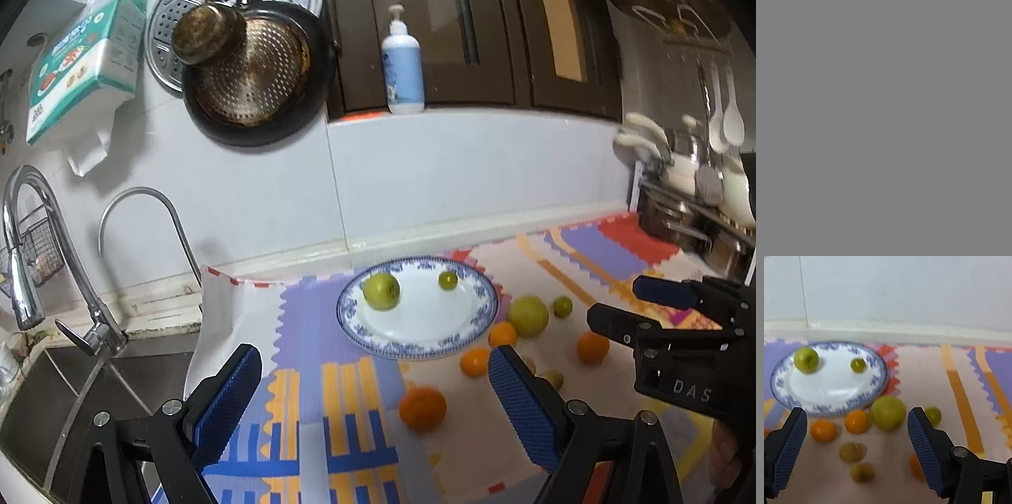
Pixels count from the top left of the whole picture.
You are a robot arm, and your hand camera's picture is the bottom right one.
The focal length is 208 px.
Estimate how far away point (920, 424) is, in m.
0.095
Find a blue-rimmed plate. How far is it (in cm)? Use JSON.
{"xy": [786, 392], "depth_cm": 33.9}
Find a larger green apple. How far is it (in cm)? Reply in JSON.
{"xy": [806, 360], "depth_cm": 37.6}
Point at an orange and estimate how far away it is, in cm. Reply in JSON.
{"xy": [856, 421], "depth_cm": 26.7}
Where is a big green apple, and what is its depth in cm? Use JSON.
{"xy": [888, 412], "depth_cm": 26.1}
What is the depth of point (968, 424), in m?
0.276
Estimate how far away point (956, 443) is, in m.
0.249
